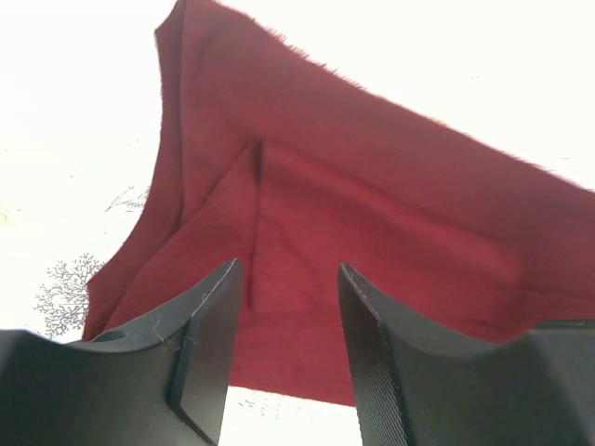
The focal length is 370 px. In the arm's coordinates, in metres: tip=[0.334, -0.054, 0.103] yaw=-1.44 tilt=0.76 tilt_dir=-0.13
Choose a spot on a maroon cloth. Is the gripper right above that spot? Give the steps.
Maroon cloth: at (292, 172)
Where the gripper would land: (257, 236)
Offset right in the image: about 0.022 m
Offset up in the image: about 0.039 m
Image right, in the arm's axes = (cos(yaw), sin(yaw)) = (cos(-1.44), sin(-1.44)) = (0.130, -0.991)
Image up, in the arm's axes = (-sin(yaw), cos(yaw)) = (0.991, 0.130)
Move = offset right * image right + offset up * image up = 0.022 * (0.130, -0.991) + 0.039 * (0.991, 0.130) = (0.042, -0.017) m
Goal = tip + move = (0.334, -0.054) + (0.042, -0.017) = (0.376, -0.071) m
Distance to move = sqrt(0.042^2 + (-0.017)^2) = 0.045 m
Lined up (within 0.02 m)? 0.045 >= 0.02, so no
